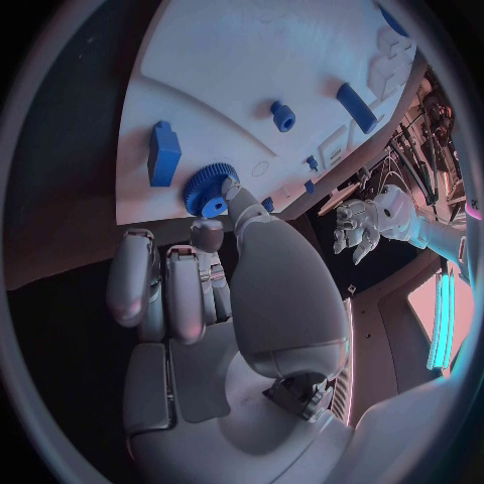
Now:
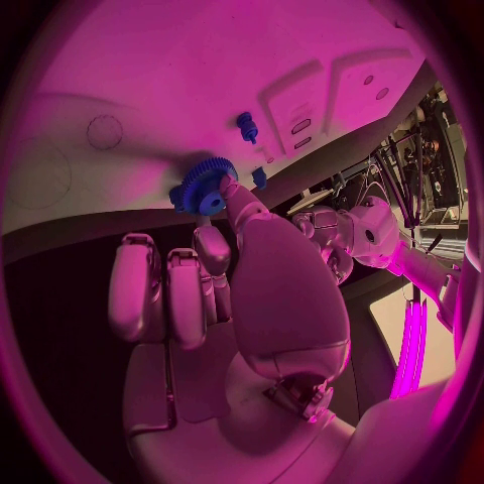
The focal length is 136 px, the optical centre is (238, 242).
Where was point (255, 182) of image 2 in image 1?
[307, 190]
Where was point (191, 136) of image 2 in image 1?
[286, 169]
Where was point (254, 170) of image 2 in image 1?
[306, 182]
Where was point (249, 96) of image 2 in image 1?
[314, 148]
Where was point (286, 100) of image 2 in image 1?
[329, 146]
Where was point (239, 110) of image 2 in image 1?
[308, 154]
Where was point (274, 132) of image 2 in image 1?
[321, 159]
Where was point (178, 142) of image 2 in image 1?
[281, 173]
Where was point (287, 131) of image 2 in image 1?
[328, 158]
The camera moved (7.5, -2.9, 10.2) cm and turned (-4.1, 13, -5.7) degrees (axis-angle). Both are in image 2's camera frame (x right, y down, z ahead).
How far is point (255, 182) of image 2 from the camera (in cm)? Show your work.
Same point in image 1: (307, 190)
Lens distortion: too large to triangulate
Depth ~ 19.6 cm
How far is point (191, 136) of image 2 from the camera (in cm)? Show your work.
Same point in image 1: (286, 169)
Lens distortion: too large to triangulate
Depth ~ 9.0 cm
